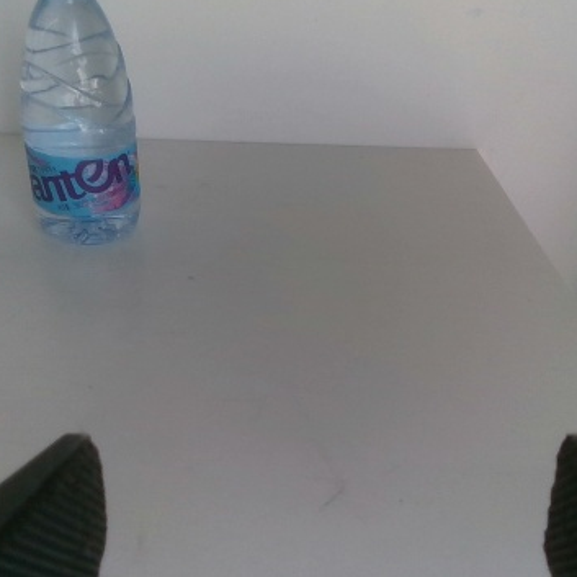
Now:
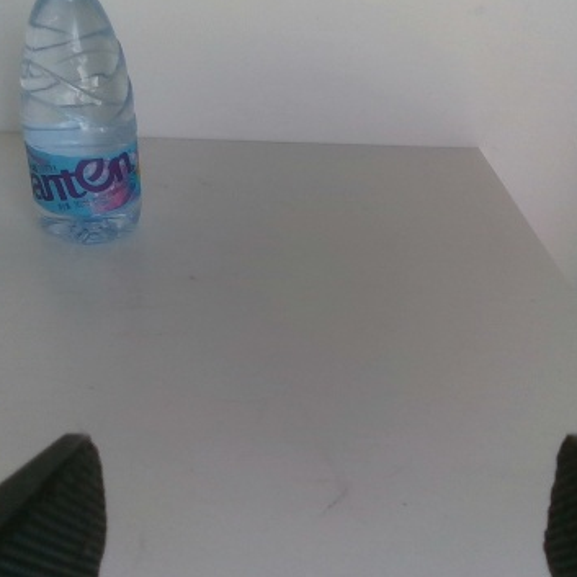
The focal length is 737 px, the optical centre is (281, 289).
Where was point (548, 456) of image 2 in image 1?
[548, 456]
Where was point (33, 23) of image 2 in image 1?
[33, 26]
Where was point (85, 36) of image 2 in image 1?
[85, 39]
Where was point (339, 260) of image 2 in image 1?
[337, 261]
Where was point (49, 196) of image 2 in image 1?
[49, 198]
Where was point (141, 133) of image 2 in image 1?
[140, 134]
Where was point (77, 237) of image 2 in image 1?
[76, 238]
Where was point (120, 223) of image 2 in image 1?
[119, 223]
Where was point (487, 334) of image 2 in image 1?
[486, 334]
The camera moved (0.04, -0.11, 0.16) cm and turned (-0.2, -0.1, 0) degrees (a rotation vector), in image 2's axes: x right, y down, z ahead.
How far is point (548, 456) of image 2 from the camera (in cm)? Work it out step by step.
Same point in image 1: (548, 456)
Lens distortion: small
Corrected for the turn = (548, 456) rotated by (0.2, 0.1, 0) degrees = (549, 453)
Parallax in y = 453 - 456 = -3 px, too small to triangulate
Depth: about 32.8 cm
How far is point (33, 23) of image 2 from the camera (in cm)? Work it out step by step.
Same point in image 1: (33, 26)
Lens distortion: small
Corrected for the turn = (33, 26) rotated by (0.2, 0.1, 0) degrees = (34, 23)
Parallax in x = 34 - 33 = 1 px, too small to triangulate
Depth: about 41.6 cm
